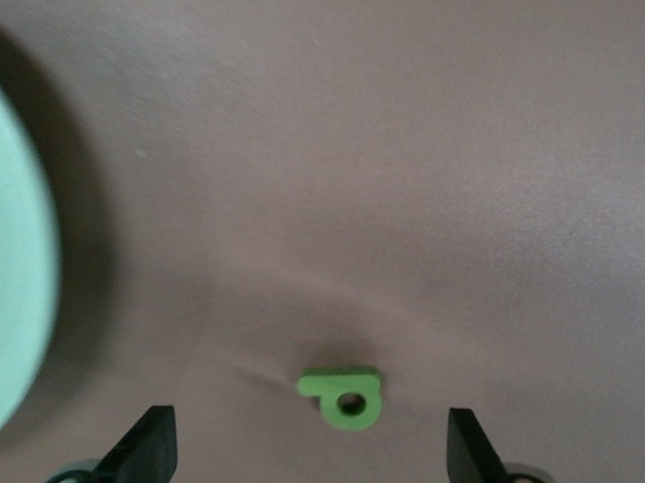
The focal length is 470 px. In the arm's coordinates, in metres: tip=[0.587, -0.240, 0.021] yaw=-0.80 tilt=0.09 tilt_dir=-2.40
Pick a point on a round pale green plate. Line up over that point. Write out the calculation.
Round pale green plate: at (3, 246)
Spot straight below the gripper: (315, 401)
Error right in the picture: about -0.116 m
Error up in the picture: about 0.065 m
Picture right, in the arm's axes = (cos(yaw), sin(yaw)) = (cos(-0.80), sin(-0.80)) = (0.697, -0.717)
Picture up, in the arm's axes = (-sin(yaw), cos(yaw)) = (0.717, 0.697)
Move = error right * picture right + error up * picture up = -0.116 * (0.697, -0.717) + 0.065 * (0.717, 0.697) = (-0.034, 0.128) m
Goal = tip + move = (0.587, -0.240) + (-0.034, 0.128) = (0.553, -0.112) m
Length of the move = sqrt((-0.034)^2 + 0.128^2) = 0.132 m
Lined up already (within 0.02 m)? 0.132 >= 0.02, so no
